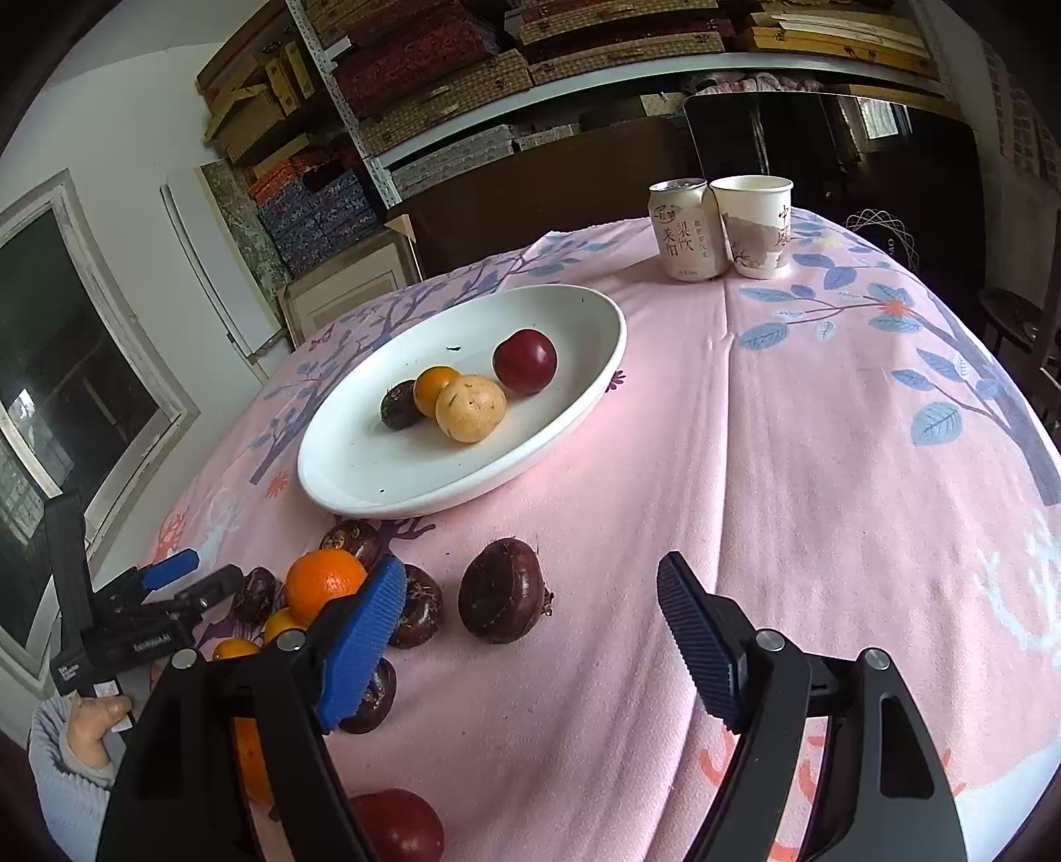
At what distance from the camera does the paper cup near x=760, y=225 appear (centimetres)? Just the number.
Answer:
25.3
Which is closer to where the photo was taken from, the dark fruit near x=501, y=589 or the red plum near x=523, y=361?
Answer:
dark fruit
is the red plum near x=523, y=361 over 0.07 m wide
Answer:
No
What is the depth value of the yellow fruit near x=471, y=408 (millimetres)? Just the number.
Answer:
237
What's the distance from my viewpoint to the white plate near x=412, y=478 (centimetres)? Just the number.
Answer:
25.0
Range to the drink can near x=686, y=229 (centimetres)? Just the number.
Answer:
29.2
